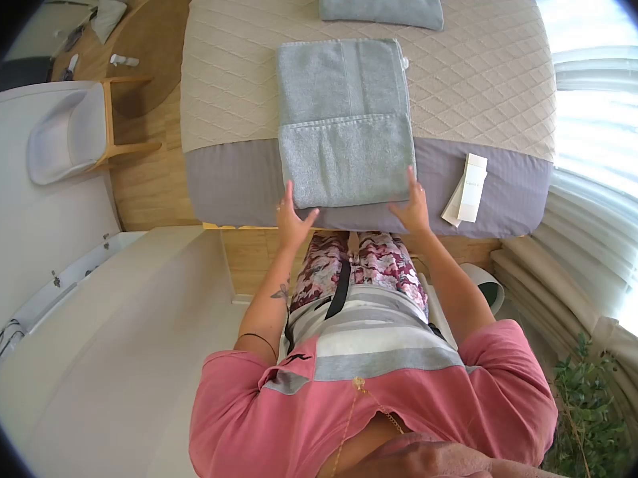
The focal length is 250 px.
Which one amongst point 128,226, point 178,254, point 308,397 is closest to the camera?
point 308,397

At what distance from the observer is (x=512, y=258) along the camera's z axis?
1.091 metres

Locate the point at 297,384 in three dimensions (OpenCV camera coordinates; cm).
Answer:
(-2.5, 15.8, 23.3)

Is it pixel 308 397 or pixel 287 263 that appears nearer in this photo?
pixel 308 397

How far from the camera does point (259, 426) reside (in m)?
0.173

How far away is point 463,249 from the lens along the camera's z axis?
4.105 feet

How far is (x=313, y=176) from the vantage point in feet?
1.833

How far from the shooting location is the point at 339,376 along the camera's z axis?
22.9 cm

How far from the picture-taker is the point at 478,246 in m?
1.196

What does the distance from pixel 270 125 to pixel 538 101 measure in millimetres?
807

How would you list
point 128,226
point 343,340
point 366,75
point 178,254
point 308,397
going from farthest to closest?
point 128,226 > point 178,254 > point 366,75 > point 343,340 > point 308,397

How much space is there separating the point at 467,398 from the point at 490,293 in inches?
48.20

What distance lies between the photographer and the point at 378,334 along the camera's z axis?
10.45 inches

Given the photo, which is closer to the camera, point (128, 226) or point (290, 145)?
point (290, 145)

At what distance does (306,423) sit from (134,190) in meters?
1.730

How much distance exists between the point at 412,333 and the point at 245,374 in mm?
199

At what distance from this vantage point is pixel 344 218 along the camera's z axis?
0.629m

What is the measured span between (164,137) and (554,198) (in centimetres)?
306.1

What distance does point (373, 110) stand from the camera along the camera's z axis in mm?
518

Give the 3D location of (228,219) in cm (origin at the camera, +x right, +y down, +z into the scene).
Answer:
(-26.2, -5.9, 67.8)

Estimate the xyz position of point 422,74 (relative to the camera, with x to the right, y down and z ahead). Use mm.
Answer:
(256, -418, 476)

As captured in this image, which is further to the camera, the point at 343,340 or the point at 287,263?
the point at 287,263

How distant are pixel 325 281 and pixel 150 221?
1423mm
